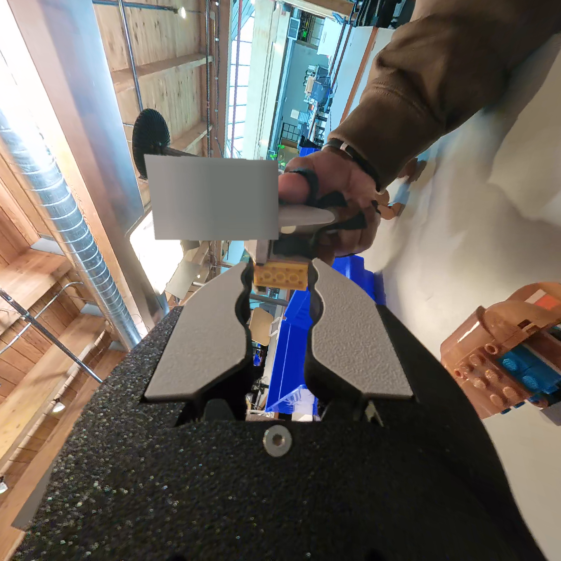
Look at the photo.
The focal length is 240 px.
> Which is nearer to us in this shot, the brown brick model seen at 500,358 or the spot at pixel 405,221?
The brown brick model seen at 500,358.
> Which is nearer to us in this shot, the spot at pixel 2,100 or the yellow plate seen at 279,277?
The yellow plate seen at 279,277.
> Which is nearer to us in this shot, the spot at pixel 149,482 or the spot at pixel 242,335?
The spot at pixel 149,482.
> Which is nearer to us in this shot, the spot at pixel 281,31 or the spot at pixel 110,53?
The spot at pixel 110,53.
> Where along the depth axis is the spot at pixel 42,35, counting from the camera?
149.4cm.
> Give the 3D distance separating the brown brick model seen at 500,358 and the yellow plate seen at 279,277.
11.2cm.
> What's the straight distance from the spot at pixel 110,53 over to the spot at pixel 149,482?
439.4cm.
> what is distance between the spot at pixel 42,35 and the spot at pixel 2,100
59.1cm.
